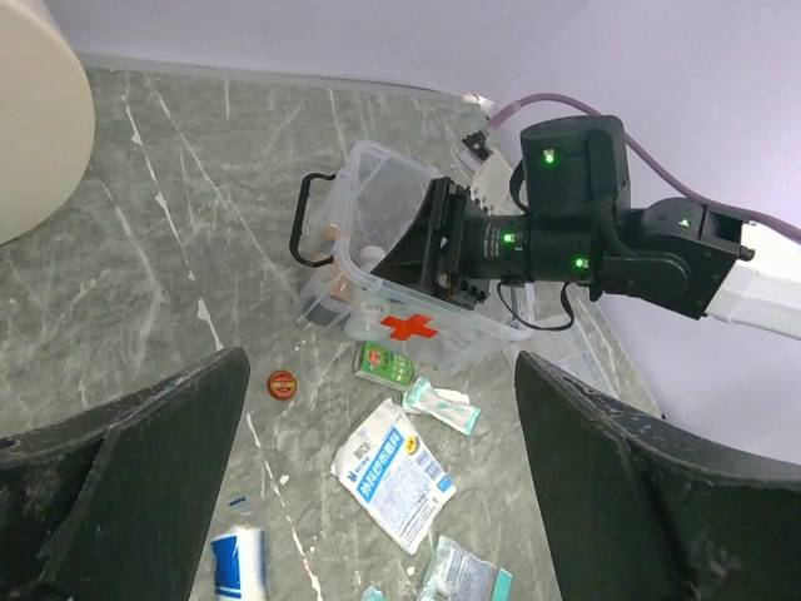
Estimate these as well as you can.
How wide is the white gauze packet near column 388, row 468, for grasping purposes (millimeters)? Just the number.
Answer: 108
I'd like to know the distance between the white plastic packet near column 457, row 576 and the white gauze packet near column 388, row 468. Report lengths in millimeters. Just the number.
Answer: 114
